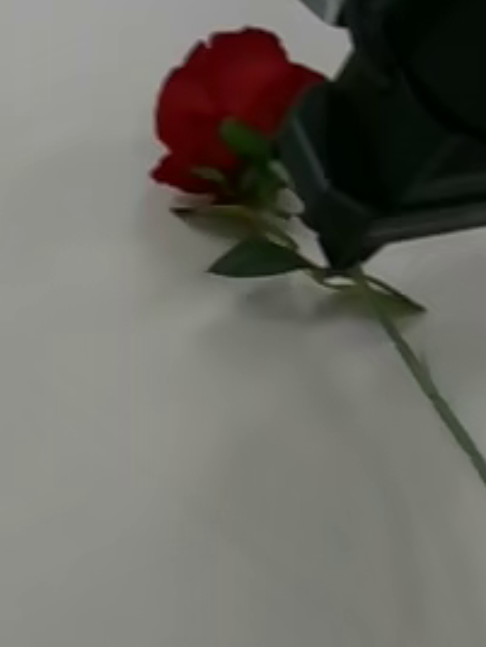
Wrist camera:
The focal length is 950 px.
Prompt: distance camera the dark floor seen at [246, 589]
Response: No dark floor in view, so I can't say.

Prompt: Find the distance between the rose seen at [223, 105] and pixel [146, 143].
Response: Best guess: 0.091 metres.

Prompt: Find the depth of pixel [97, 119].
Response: Roughly 0.567 metres.

